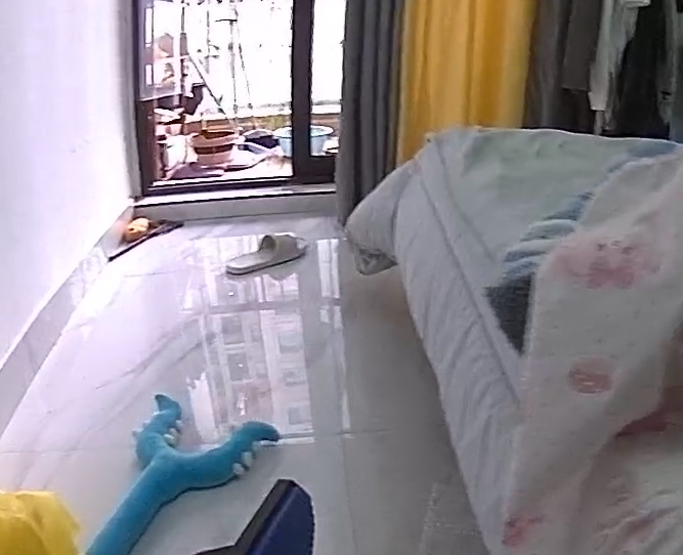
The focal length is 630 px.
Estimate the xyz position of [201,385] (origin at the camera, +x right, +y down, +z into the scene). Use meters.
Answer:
(-0.289, 0.208, 1.239)

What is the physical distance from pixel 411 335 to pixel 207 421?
1.611 feet

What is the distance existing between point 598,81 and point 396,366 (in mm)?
1091

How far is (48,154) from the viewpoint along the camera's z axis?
1.455 m

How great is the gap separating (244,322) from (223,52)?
6.417 ft

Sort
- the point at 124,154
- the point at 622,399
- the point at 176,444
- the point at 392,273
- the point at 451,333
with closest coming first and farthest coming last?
the point at 622,399 < the point at 451,333 < the point at 176,444 < the point at 392,273 < the point at 124,154

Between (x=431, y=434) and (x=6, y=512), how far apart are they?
0.701m

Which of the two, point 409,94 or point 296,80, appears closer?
point 409,94

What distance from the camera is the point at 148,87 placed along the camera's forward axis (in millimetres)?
2142

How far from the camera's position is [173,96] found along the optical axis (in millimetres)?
2650

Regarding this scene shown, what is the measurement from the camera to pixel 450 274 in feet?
2.659

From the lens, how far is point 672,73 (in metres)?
1.689

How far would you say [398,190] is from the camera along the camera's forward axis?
49.72 inches

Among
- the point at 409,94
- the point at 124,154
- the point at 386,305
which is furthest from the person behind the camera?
the point at 124,154

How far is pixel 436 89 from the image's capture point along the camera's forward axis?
1852 mm

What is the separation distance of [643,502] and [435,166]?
0.815 m

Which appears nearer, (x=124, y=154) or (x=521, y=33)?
(x=521, y=33)

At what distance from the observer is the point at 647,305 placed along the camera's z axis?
0.326 metres

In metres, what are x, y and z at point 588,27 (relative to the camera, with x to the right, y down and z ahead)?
(0.690, -0.764, 1.674)

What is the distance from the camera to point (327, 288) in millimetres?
1618

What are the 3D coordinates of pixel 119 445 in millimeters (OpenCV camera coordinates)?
(-418, 287, 1070)

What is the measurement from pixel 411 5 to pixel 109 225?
113.5cm
